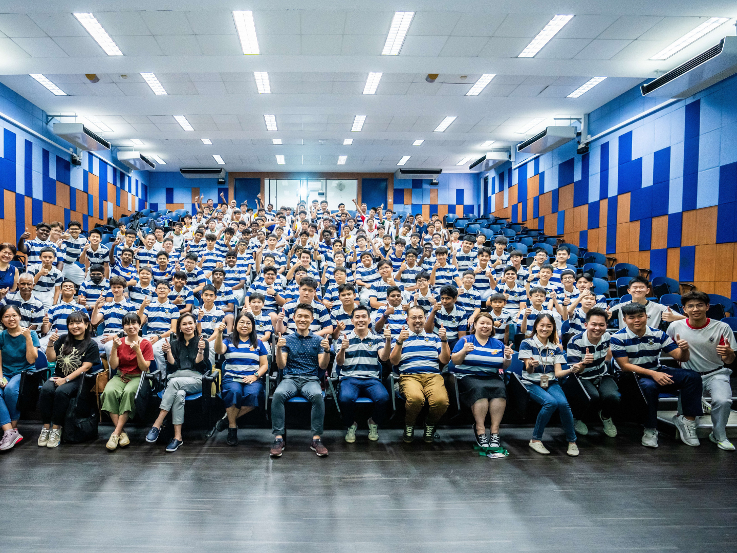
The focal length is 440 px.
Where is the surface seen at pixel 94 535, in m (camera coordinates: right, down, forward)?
(-1.36, 1.29, 2.07)

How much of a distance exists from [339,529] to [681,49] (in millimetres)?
7703

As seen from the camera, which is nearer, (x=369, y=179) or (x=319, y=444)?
(x=319, y=444)

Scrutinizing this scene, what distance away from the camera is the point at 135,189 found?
14125 mm

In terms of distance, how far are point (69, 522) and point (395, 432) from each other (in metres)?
2.38

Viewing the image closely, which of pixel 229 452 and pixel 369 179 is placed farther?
pixel 369 179

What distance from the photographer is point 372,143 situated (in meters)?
12.0

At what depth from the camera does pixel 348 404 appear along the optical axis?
347 centimetres

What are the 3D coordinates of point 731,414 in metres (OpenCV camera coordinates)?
(3.16, 1.21, 4.16)

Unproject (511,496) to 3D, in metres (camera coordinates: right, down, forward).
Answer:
(0.84, 1.30, 2.69)

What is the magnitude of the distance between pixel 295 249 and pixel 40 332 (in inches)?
122

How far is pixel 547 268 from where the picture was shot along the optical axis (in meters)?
5.46

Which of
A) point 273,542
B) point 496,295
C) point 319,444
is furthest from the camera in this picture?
point 496,295

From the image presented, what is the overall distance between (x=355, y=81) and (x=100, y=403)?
6.39m

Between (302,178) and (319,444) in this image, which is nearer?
(319,444)

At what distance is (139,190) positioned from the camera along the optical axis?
573 inches

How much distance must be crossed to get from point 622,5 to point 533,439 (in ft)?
16.2

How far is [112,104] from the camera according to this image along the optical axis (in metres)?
8.33

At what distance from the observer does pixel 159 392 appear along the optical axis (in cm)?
354

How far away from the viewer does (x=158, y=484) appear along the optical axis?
2.63 m

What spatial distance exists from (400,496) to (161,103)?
335 inches

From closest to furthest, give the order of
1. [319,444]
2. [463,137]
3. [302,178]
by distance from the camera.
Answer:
[319,444] < [463,137] < [302,178]

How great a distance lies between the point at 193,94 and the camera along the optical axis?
7.93 m
